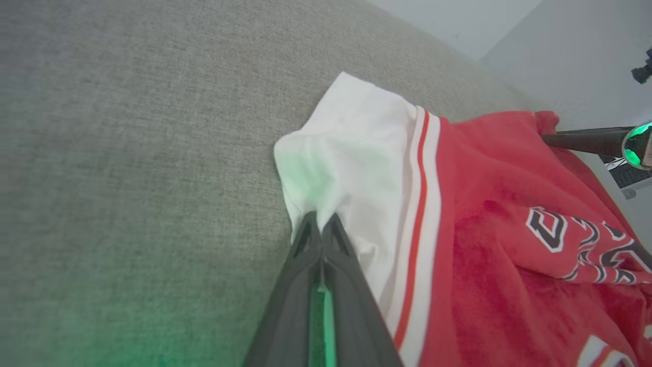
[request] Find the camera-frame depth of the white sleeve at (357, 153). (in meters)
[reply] 0.115
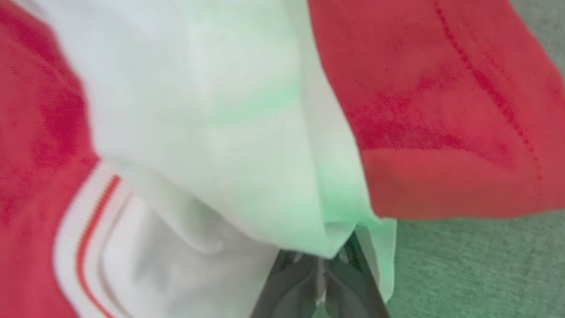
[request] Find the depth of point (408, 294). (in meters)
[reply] 0.096
